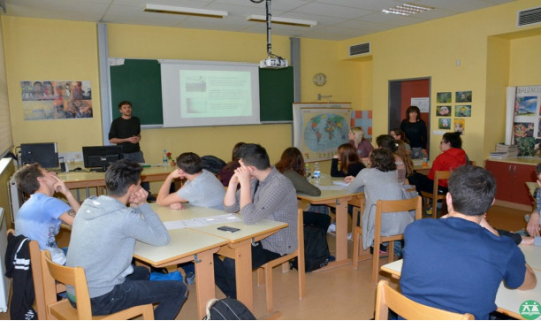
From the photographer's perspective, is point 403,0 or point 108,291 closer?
point 108,291

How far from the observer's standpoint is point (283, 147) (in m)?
8.91

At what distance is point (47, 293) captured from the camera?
259 centimetres

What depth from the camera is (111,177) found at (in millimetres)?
2471

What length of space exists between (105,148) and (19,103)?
1798mm

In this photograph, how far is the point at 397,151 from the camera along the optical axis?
515cm

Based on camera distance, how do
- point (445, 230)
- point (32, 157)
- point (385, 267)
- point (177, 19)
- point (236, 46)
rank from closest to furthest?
point (445, 230) → point (385, 267) → point (32, 157) → point (177, 19) → point (236, 46)

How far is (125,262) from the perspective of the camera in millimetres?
2379

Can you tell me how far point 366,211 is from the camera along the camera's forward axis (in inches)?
158

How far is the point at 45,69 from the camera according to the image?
655 centimetres

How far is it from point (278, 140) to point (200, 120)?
1845 millimetres

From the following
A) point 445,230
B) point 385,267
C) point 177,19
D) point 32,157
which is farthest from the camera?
point 177,19

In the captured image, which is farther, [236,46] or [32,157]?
[236,46]

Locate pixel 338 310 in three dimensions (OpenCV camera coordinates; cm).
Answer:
(55, 122, 339)

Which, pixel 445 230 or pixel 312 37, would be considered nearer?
pixel 445 230

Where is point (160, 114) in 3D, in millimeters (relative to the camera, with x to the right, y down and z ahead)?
(-1970, -823, 7449)

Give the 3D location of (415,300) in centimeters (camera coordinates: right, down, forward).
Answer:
(64, 61, 183)

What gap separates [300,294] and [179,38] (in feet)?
18.0

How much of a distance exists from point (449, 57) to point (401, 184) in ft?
11.8

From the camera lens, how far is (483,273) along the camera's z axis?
167cm

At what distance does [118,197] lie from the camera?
2.50 meters

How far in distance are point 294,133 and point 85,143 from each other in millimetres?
4070

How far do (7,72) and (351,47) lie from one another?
6.43m
